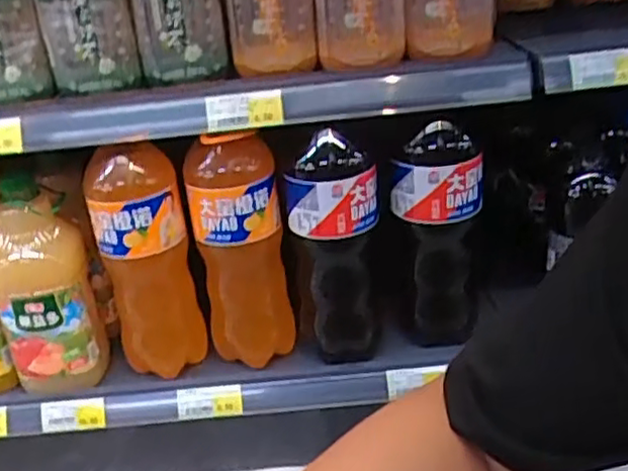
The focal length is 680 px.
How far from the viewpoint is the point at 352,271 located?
808 millimetres

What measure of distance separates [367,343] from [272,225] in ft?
0.703

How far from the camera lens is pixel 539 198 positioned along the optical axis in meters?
0.947

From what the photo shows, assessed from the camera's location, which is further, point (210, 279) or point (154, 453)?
point (154, 453)

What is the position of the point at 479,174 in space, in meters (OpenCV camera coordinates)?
(0.187, -0.069, 0.785)

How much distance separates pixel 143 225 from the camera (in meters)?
0.789

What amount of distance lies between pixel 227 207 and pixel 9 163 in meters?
0.270

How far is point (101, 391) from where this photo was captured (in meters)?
0.883

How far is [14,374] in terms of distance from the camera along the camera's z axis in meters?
0.893

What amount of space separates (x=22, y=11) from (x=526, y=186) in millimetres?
724

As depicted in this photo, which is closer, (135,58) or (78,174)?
(135,58)

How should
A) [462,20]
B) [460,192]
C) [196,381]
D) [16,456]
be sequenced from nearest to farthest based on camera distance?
[462,20]
[460,192]
[196,381]
[16,456]

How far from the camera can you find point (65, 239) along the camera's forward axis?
82.4 cm

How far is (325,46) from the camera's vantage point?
67.2 cm

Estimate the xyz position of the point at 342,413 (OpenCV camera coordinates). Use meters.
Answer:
(0.037, 0.236, 0.905)

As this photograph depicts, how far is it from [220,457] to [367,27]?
24.59 inches

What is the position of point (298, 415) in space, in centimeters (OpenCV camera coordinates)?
(-2.0, 23.7, 89.7)

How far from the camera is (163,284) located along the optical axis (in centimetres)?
85.0

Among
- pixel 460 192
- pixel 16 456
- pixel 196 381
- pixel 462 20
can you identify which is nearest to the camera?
pixel 462 20

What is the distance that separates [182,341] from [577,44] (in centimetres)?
58.7

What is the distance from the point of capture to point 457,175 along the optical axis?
2.523 feet

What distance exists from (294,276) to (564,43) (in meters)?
0.396

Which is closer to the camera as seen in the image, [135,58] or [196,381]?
[135,58]
